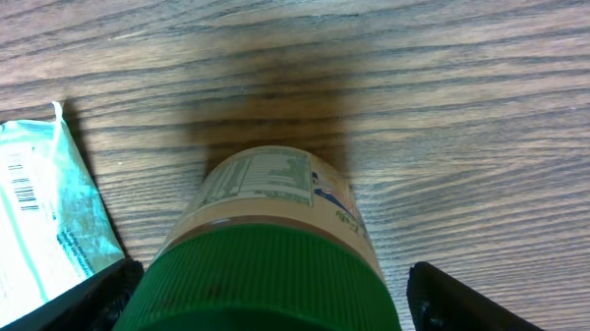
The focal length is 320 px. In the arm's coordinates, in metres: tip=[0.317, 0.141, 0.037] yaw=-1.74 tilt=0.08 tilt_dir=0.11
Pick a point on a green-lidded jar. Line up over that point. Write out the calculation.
Green-lidded jar: at (264, 270)
Where the gripper would land: (280, 205)
Error right in the picture ≈ -0.002 m
Error up in the picture ≈ 0.025 m (measured parallel to the ground, though from here the point appears below the landing spot)
Picture right, in the arm's axes = (cos(yaw), sin(yaw)) = (cos(-1.74), sin(-1.74)) = (-0.168, -0.986)
Picture up, in the arm's axes = (-sin(yaw), cos(yaw)) = (0.986, -0.168)
Move = error right × picture right + error up × picture up = -0.002 × (-0.168, -0.986) + 0.025 × (0.986, -0.168) = (0.025, -0.002) m
New position = tip + move = (0.317, 0.141) + (0.025, -0.002) = (0.342, 0.139) m
Length of the move = √(0.025² + (-0.002)²) = 0.025 m
Lined up before the move (within 0.02 m)? 0.025 ≥ 0.02, so no
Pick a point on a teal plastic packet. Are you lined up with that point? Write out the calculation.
Teal plastic packet: at (42, 244)
Where the gripper would land: (280, 205)
Error right in the picture ≈ -0.094 m
Error up in the picture ≈ -0.009 m
Picture right, in the arm's axes = (cos(yaw), sin(yaw)) = (cos(-1.74), sin(-1.74)) = (-0.168, -0.986)
Picture up, in the arm's axes = (-sin(yaw), cos(yaw)) = (0.986, -0.168)
Move = error right × picture right + error up × picture up = -0.094 × (-0.168, -0.986) + (-0.009) × (0.986, -0.168) = (0.007, 0.094) m
New position = tip + move = (0.317, 0.141) + (0.007, 0.094) = (0.324, 0.235) m
Length of the move = √(0.007² + 0.094²) = 0.094 m
Lined up (within 0.02 m)? 0.094 ≥ 0.02, so no
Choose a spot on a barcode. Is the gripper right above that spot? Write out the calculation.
Barcode: at (21, 182)
Where the gripper would land: (280, 205)
Error right in the picture ≈ -0.098 m
Error up in the picture ≈ 0.016 m
Picture right, in the arm's axes = (cos(yaw), sin(yaw)) = (cos(-1.74), sin(-1.74)) = (-0.168, -0.986)
Picture up, in the arm's axes = (-sin(yaw), cos(yaw)) = (0.986, -0.168)
Move = error right × picture right + error up × picture up = -0.098 × (-0.168, -0.986) + 0.016 × (0.986, -0.168) = (0.032, 0.094) m
New position = tip + move = (0.317, 0.141) + (0.032, 0.094) = (0.349, 0.235) m
Length of the move = √(0.032² + 0.094²) = 0.099 m
Lined up (within 0.02 m)? 0.099 ≥ 0.02, so no
